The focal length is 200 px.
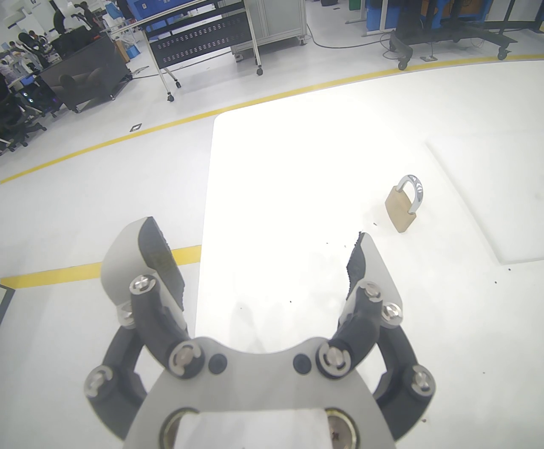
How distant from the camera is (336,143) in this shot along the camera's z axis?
1.063 ft

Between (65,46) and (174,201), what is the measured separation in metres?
3.13

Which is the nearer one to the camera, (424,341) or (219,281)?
(424,341)

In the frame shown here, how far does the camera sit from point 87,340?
2.944 feet

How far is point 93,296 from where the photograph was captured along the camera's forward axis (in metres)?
1.02

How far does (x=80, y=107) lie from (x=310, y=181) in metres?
4.30

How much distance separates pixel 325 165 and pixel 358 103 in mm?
179

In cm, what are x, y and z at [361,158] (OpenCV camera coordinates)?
(14.4, -9.8, 29.8)

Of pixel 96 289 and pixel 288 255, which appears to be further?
pixel 96 289

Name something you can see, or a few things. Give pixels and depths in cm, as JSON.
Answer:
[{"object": "silver shackle", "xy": [419, 193], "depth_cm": 20.1}]

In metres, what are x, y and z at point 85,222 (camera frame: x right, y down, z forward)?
(-1.256, -0.022, 1.376)

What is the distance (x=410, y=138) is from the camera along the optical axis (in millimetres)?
302

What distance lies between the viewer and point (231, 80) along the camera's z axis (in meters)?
2.27

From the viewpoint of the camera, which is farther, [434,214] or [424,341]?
[434,214]

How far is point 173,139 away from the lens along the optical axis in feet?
5.80

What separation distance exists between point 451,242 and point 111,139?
106.13 inches

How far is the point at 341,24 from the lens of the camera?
277.0 centimetres

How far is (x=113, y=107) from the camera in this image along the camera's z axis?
2581 millimetres
